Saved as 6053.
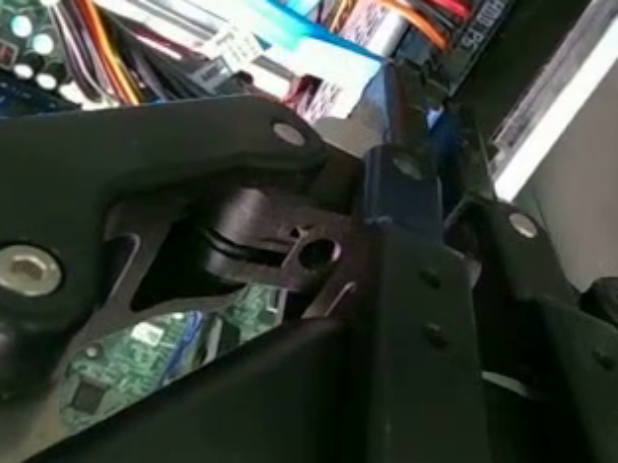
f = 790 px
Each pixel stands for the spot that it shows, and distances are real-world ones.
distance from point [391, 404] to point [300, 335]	0.7 inches
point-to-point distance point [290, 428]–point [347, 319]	0.8 inches
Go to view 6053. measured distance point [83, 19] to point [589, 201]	6.8 inches
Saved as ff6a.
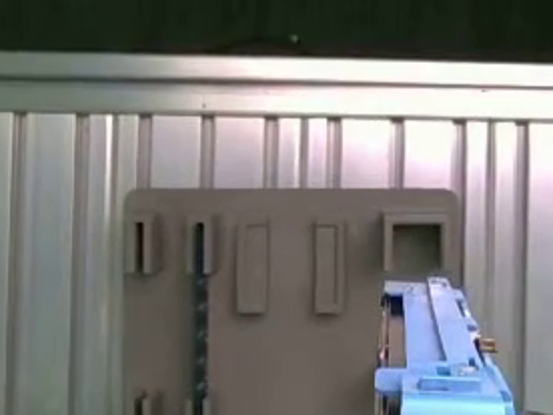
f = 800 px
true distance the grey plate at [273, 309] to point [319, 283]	1.3 inches
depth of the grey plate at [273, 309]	19.6 inches
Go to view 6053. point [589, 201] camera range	10.1 inches
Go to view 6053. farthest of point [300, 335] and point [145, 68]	Point [145, 68]
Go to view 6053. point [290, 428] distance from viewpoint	3.0 inches
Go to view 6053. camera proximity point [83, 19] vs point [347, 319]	Point [347, 319]
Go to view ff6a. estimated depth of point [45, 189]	20.5 inches
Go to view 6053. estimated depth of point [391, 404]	2.9 inches
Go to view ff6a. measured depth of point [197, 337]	19.3 inches
